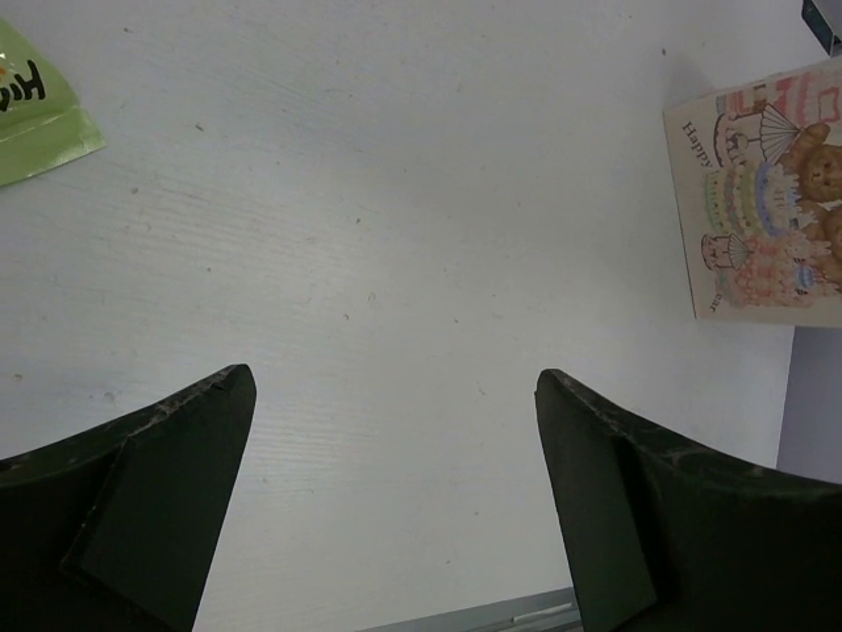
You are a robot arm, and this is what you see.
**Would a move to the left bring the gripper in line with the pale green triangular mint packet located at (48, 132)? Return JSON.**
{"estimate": true}

